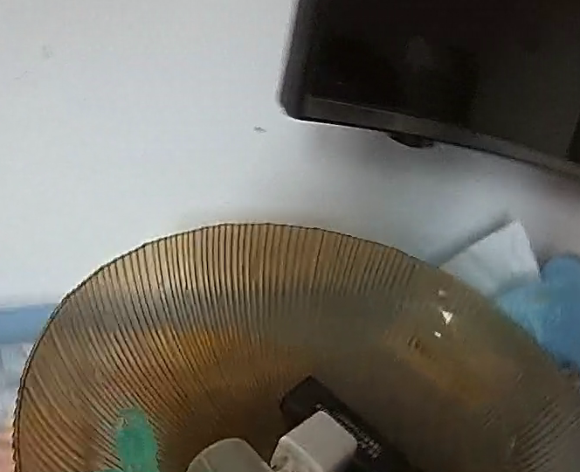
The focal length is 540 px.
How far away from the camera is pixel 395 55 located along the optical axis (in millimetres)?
197

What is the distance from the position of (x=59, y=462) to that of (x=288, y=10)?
0.813 feet

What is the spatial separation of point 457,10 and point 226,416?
22.1 cm

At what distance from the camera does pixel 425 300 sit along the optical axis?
316mm

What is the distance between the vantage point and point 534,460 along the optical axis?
25.2 cm

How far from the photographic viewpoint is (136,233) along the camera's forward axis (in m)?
0.305

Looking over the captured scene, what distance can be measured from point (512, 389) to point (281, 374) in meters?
0.137

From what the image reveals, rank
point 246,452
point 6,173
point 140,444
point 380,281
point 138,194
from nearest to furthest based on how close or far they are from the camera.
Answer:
point 140,444 → point 246,452 → point 6,173 → point 138,194 → point 380,281

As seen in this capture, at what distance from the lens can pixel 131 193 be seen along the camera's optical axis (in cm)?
29.2

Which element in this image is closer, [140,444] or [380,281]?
[140,444]

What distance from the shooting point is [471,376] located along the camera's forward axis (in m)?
0.307

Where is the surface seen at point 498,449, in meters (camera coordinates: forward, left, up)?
(0.274, -0.125, -0.109)

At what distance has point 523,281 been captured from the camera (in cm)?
37.0

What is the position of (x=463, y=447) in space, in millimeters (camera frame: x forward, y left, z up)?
(283, -106, -112)

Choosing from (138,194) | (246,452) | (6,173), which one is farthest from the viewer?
(138,194)

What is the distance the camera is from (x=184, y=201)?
1.017 ft

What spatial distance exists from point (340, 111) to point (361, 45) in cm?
2.7

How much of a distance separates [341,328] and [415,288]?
0.052 meters

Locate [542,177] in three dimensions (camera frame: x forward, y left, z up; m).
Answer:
(0.435, -0.223, 0.063)

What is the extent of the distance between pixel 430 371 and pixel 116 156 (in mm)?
222

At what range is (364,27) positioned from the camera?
0.186 meters

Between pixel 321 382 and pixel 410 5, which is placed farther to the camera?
pixel 321 382

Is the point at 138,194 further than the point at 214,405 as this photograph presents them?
Yes
